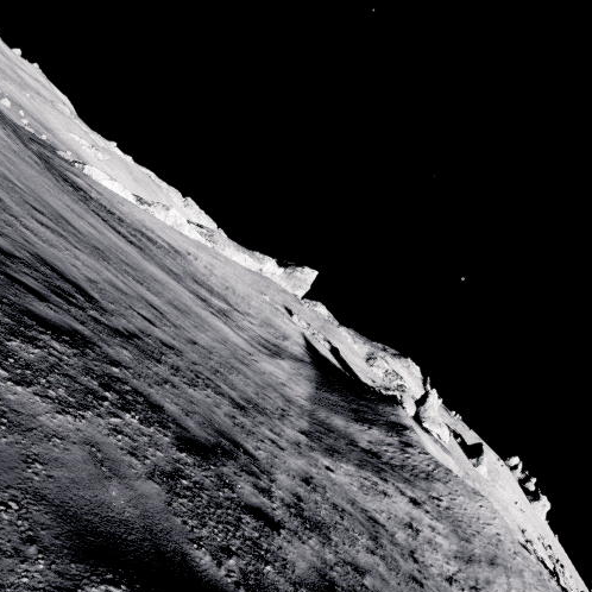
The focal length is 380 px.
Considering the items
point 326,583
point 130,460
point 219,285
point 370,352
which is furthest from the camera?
point 370,352

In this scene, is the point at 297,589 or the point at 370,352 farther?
the point at 370,352

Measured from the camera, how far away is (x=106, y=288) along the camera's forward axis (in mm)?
8268

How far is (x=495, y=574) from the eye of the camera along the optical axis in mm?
12671

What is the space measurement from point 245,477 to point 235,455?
556 mm

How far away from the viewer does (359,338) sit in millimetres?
54397

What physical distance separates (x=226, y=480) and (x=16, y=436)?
8.81 ft

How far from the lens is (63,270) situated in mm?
6880

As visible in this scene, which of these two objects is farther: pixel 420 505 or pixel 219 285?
pixel 219 285

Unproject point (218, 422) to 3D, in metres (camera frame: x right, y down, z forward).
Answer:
(-1.37, 2.22, 6.48)

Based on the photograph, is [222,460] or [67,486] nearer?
[67,486]

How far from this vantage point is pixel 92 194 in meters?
22.6

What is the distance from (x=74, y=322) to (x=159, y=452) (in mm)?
2413

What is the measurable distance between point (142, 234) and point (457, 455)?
139 feet

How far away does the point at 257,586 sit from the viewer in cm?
293

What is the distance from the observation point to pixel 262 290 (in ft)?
132

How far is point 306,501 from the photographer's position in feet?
21.9

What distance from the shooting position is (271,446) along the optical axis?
795 cm

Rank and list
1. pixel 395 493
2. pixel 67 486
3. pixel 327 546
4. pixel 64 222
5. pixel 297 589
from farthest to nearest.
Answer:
pixel 395 493 > pixel 64 222 > pixel 327 546 > pixel 297 589 > pixel 67 486

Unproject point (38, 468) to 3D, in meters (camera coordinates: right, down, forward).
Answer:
(-1.52, 1.02, 2.12)

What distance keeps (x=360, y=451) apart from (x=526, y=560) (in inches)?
363

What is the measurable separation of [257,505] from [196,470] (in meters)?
1.07

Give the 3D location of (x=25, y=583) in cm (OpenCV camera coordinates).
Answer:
(-114, 121, 149)
